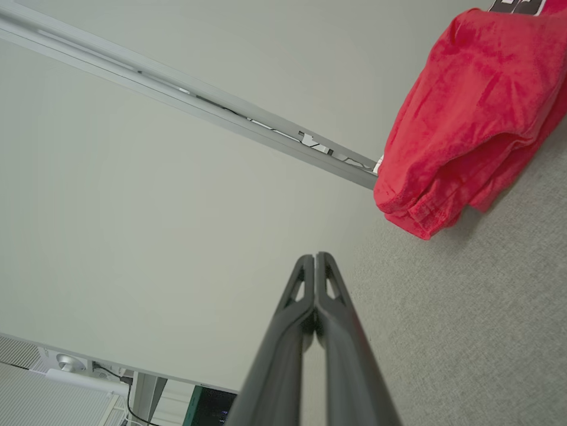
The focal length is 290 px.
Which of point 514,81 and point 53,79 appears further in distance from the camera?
point 53,79

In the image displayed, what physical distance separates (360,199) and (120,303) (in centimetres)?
81.4

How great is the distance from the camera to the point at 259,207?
746mm

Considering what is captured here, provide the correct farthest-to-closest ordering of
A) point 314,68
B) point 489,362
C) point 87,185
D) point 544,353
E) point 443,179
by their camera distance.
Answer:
point 87,185 → point 314,68 → point 443,179 → point 489,362 → point 544,353

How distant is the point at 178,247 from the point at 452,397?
764 mm

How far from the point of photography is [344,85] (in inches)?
23.95

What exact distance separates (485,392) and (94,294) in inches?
42.04

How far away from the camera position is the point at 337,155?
0.68 meters

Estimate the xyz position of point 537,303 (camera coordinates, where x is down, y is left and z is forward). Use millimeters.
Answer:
(49, -137, 141)

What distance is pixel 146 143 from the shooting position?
0.67 metres

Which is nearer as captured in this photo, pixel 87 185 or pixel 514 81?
pixel 514 81

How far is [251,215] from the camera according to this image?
0.76 meters

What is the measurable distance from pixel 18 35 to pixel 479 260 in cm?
79.5

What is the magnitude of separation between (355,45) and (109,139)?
1.836 ft

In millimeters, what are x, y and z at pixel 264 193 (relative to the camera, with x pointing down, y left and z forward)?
(-49, 46, 726)

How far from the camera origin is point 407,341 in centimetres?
23.3

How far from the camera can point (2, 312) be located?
102.7 cm

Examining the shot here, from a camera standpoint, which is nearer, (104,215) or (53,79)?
(53,79)

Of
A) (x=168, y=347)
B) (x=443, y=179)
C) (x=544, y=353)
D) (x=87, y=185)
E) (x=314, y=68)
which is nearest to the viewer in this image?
(x=544, y=353)

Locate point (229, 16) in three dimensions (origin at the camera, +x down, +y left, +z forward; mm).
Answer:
(-369, 101, 550)

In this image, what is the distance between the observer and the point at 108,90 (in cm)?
61.5

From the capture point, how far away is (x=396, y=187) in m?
0.22

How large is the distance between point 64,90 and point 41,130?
0.12 metres
